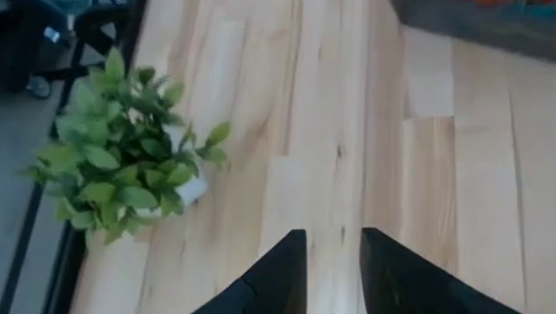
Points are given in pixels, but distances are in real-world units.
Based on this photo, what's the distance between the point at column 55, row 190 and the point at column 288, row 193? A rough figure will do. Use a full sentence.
distance from the point at column 55, row 190 to the point at column 288, row 193 is roughly 8 inches
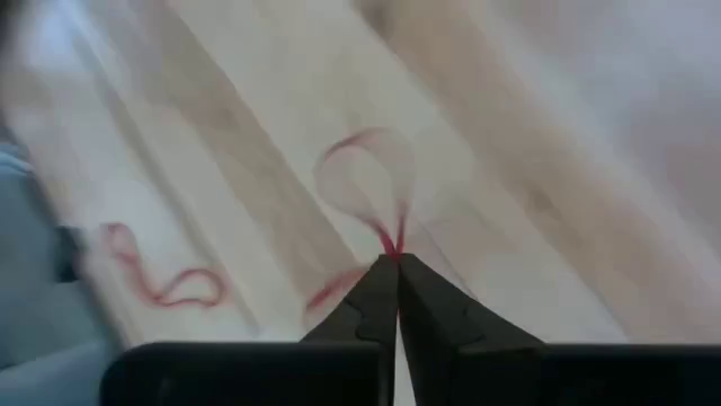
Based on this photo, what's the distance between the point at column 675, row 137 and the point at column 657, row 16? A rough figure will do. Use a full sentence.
distance from the point at column 675, row 137 to the point at column 657, row 16 is roughly 2 inches
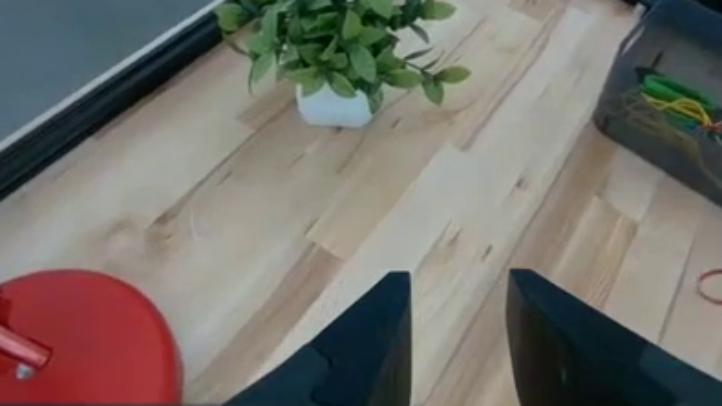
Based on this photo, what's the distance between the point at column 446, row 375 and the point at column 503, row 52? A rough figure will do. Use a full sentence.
distance from the point at column 446, row 375 to the point at column 503, row 52 is roughly 14 inches
